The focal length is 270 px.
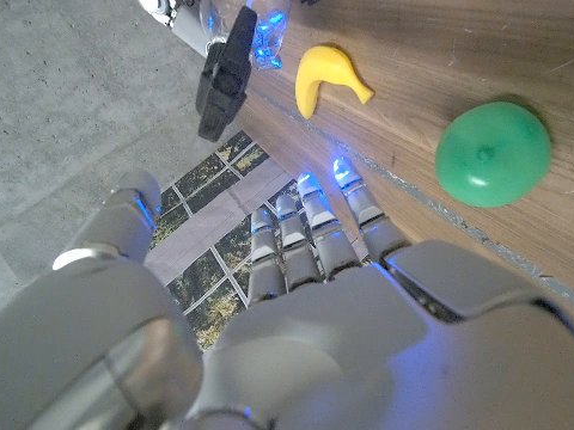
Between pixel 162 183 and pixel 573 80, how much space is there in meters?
1.06

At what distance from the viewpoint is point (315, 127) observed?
0.50 metres

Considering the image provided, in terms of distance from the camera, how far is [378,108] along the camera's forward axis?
32.8 cm

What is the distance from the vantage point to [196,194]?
94.0 cm

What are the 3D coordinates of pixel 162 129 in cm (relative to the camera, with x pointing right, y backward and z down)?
(-41.7, -91.9, -26.3)

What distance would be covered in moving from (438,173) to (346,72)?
16.8 centimetres

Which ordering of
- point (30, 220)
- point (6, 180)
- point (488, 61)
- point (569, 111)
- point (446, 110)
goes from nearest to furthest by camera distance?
1. point (569, 111)
2. point (488, 61)
3. point (446, 110)
4. point (6, 180)
5. point (30, 220)

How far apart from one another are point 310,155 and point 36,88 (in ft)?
2.38

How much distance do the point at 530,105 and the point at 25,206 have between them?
3.775ft

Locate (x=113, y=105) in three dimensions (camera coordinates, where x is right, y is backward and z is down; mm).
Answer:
(-512, -817, -297)

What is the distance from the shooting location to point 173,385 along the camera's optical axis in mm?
48

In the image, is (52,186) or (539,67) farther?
(52,186)

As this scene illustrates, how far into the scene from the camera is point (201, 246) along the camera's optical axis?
784mm

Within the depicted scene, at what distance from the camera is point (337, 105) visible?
39.7 cm

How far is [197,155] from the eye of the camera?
3.394ft

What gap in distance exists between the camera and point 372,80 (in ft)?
1.02

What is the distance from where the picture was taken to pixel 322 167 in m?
0.58

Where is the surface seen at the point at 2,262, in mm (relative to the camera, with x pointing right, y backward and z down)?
(-888, -868, 137)

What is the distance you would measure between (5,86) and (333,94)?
81.9 centimetres

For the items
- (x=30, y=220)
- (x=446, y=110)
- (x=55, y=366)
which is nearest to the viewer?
(x=55, y=366)

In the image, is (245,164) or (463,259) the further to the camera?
(245,164)

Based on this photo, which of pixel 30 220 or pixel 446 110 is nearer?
pixel 446 110

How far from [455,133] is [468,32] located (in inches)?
2.80
